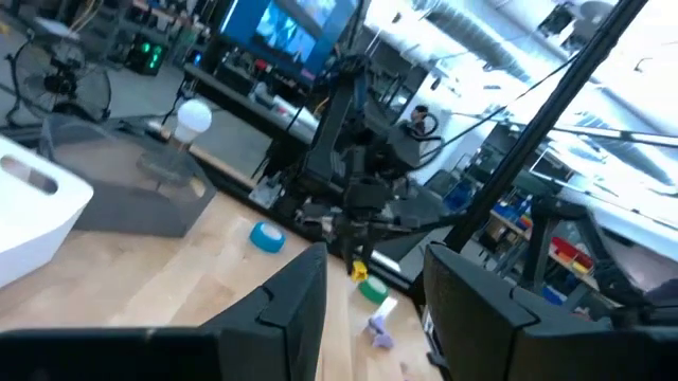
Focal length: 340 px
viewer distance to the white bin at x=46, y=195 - 34.3 cm.
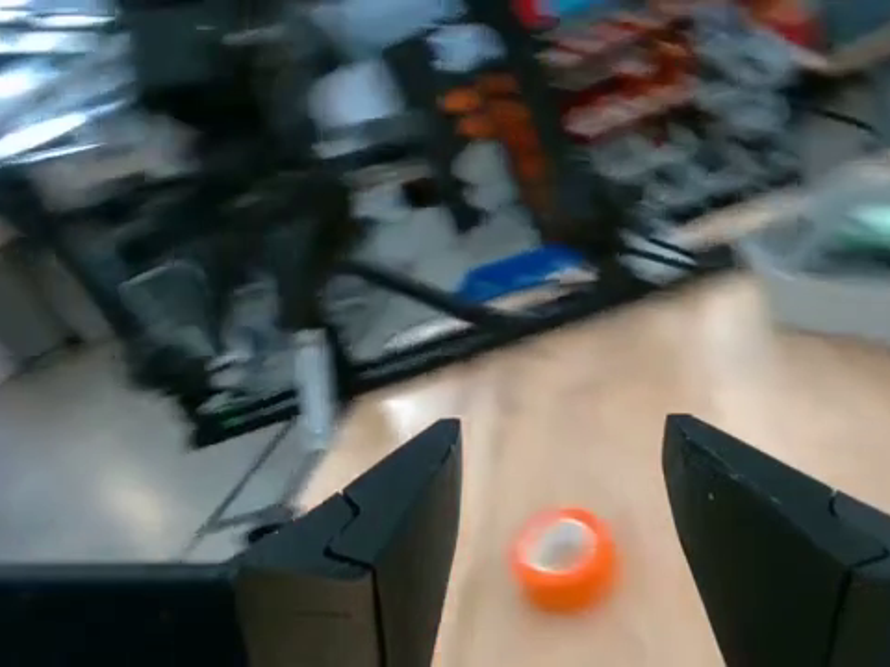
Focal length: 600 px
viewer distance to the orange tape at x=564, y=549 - 38.3 cm.
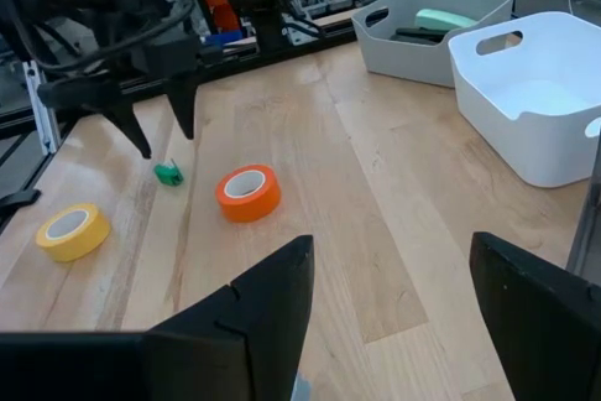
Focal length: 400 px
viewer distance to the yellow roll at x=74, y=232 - 38.9 cm.
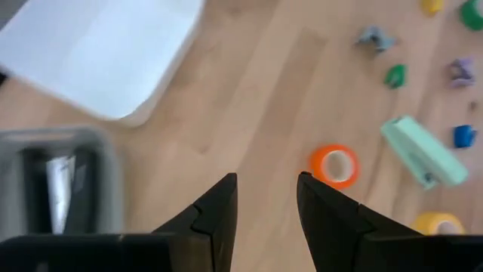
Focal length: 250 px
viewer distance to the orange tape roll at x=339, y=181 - 32.3 cm.
